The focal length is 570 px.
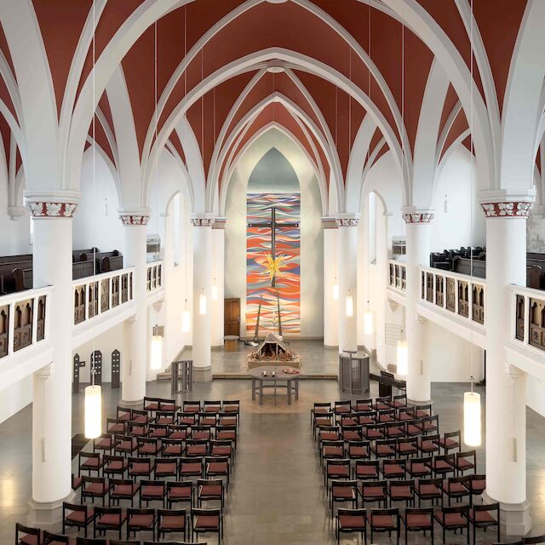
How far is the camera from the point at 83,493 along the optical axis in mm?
10234

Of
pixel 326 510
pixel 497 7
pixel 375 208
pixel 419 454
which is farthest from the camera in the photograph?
pixel 375 208

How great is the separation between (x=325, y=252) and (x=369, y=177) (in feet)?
18.4

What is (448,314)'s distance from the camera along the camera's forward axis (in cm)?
1384

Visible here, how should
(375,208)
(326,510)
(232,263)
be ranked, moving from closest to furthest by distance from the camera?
(326,510) < (375,208) < (232,263)

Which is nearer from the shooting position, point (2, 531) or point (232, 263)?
point (2, 531)

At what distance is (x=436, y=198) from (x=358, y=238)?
460cm

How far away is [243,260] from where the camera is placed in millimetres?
29656

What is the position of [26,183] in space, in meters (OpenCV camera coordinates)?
(-4.40, -1.59, 10.11)

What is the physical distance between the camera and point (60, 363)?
10.3 meters

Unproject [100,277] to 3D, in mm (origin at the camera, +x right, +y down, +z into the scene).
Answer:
(-4035, 110, 13289)

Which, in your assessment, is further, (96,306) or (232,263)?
(232,263)

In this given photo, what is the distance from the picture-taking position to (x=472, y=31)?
9.05 m

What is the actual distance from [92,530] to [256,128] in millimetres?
20647

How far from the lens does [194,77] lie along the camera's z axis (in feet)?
50.6

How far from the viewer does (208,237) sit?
21328 mm

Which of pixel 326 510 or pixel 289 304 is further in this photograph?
pixel 289 304

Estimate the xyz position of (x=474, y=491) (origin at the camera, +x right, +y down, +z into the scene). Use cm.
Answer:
(375, 407, 1048)

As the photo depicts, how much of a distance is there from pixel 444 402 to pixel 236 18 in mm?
12974

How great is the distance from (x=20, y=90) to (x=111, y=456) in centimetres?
703

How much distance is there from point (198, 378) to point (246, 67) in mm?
11139

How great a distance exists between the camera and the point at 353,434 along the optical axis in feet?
44.2

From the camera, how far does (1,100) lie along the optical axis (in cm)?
1260
